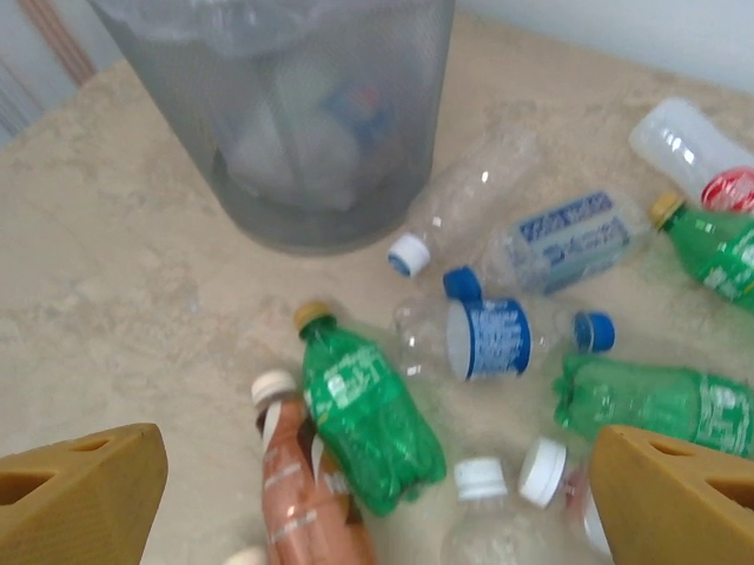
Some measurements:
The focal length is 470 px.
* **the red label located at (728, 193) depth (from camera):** 376 mm.
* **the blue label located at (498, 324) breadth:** 40 mm.
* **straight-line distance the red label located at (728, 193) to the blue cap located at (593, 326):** 174 mm.
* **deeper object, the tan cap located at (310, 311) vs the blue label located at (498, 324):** The tan cap.
